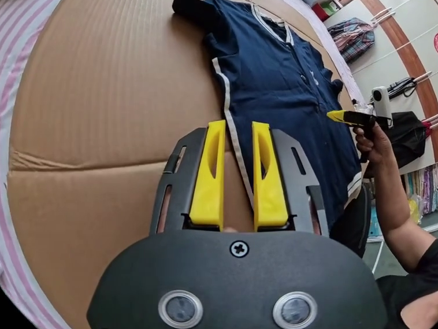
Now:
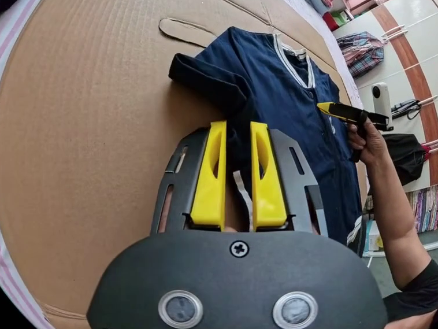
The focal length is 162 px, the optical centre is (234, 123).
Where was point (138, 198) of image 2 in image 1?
[145, 64]
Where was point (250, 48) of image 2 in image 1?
[231, 9]
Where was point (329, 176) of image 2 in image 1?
[314, 109]
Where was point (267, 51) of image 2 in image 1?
[245, 13]
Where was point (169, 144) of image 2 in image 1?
[170, 42]
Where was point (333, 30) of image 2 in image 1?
[324, 20]
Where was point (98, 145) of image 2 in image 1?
[125, 35]
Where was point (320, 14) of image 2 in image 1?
[309, 4]
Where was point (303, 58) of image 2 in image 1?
[281, 25]
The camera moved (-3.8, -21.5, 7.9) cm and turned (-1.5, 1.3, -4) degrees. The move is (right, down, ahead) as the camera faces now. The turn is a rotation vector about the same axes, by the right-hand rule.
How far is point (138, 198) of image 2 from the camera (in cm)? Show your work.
In image 1: (145, 64)
Lens distortion: too large to triangulate
Depth by eye ≈ 16.9 cm
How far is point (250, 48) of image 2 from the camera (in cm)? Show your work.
In image 1: (231, 9)
Lens distortion: too large to triangulate
Depth by eye ≈ 40.6 cm
